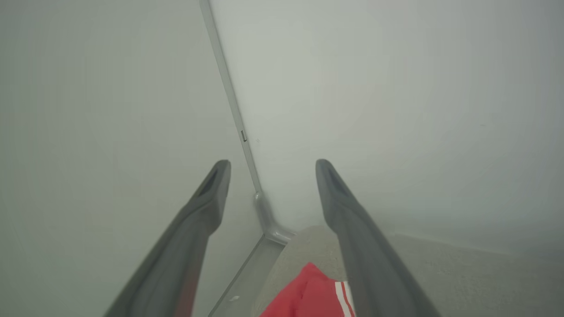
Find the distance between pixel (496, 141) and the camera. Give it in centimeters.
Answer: 37.5 centimeters, roughly.
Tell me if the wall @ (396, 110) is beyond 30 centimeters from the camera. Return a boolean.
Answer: True
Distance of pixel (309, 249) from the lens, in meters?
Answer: About 0.393 meters from the camera.
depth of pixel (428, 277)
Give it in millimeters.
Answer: Approximately 299 millimeters.
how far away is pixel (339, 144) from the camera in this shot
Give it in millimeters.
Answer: Roughly 537 millimeters.
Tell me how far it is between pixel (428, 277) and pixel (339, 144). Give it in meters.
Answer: Estimated: 0.317 meters.
